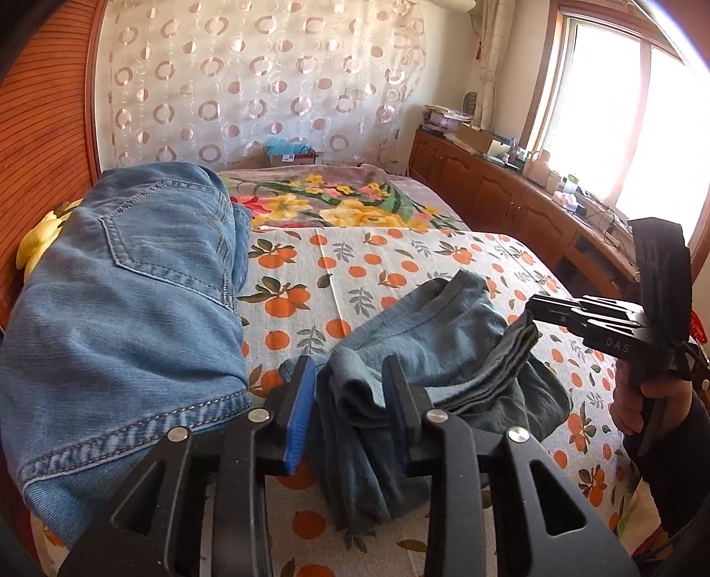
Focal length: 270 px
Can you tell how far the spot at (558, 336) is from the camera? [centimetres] 27.4 centimetres
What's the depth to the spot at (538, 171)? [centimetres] 130.2 centimetres
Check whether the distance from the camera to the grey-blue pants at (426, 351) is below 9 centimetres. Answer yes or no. no
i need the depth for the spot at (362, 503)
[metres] 0.121 metres
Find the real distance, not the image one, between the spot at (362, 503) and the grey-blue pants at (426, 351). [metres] 0.127 metres
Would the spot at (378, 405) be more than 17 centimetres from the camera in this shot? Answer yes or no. no
